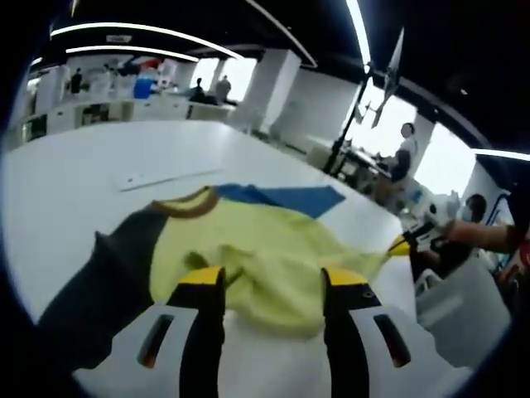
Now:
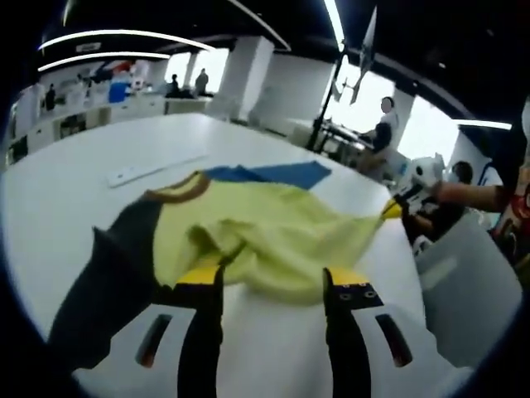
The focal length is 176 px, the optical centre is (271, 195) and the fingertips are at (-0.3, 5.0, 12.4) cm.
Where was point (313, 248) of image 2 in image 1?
[313, 282]
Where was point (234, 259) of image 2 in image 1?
[231, 285]
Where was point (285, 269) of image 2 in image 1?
[281, 305]
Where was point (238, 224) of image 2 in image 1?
[238, 252]
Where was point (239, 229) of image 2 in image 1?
[239, 257]
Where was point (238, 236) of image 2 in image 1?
[236, 264]
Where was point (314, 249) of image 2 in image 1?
[314, 283]
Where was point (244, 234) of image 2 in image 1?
[243, 262]
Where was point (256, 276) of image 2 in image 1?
[250, 307]
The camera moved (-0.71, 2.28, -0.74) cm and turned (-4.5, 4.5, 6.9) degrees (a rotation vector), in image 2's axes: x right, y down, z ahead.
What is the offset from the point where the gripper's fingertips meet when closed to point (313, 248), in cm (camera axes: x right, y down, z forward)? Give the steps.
Match in image 1: (313, 282)
Lens distortion: too large to triangulate
Depth ~ 23.9 cm
Right of the camera ~ 6.0 cm
Down from the camera ~ 7.6 cm
From the fingertips = (right, down, depth) - fingertips = (6.0, 7.6, 23.9) - (-0.3, 5.0, 12.4) = (6.3, 2.6, 11.5) cm
Between the fingers? no
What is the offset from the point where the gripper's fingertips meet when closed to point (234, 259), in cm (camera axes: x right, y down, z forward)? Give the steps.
Match in image 1: (231, 285)
Lens distortion: too large to triangulate
Depth ~ 18.4 cm
Right of the camera ~ -4.1 cm
Down from the camera ~ 7.2 cm
From the fingertips = (right, down, depth) - fingertips = (-4.1, 7.2, 18.4) - (-0.3, 5.0, 12.4) = (-3.8, 2.2, 6.0) cm
Between the fingers? no
